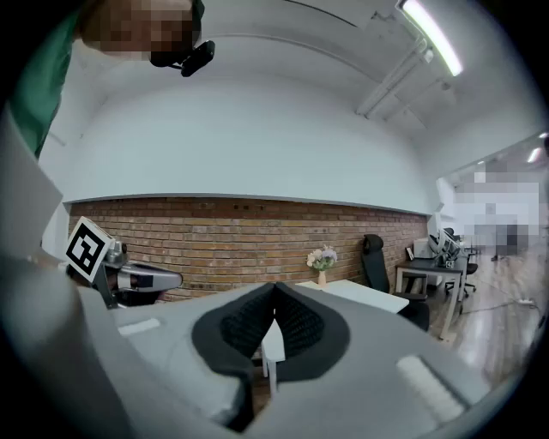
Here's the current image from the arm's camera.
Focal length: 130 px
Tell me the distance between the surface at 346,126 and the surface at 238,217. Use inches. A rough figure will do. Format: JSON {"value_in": 60}
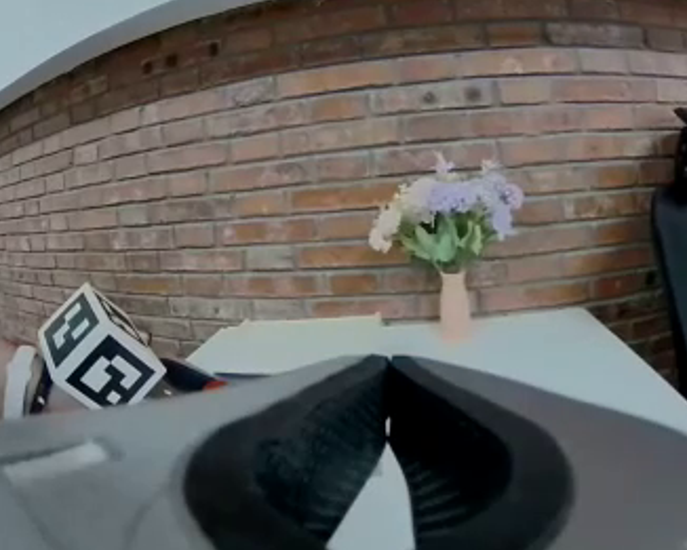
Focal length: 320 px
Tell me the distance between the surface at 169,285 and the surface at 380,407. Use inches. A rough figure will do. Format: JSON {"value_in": 32}
